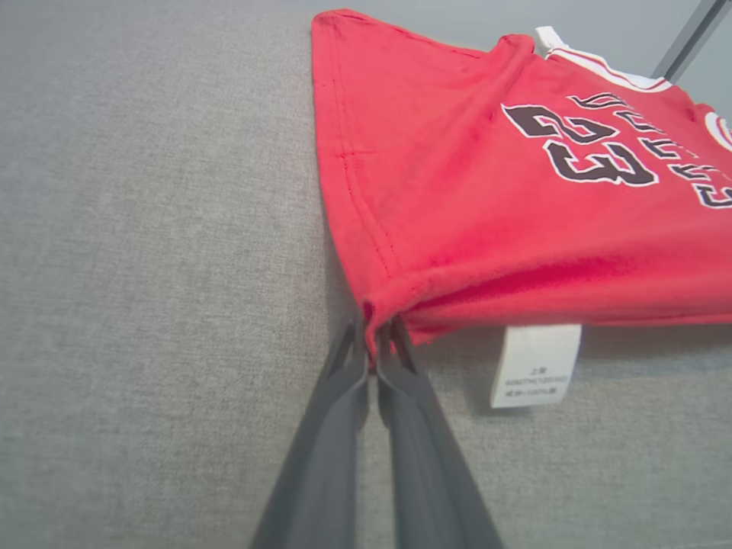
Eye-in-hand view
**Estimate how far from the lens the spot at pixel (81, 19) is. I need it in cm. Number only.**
25.0

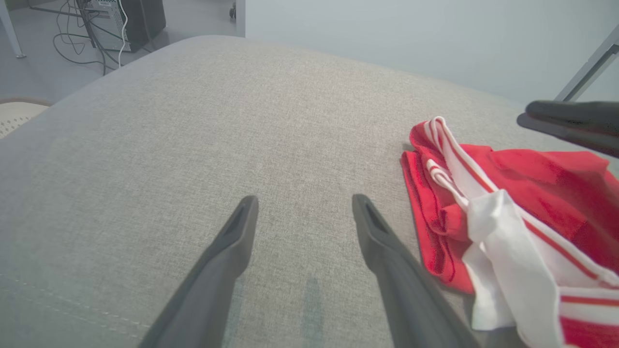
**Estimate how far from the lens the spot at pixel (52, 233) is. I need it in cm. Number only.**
14.6

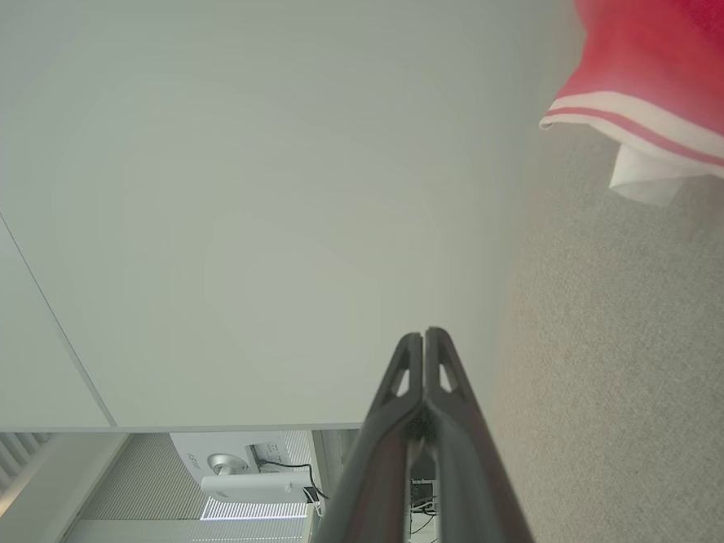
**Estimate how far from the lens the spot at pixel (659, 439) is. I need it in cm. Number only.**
17.7

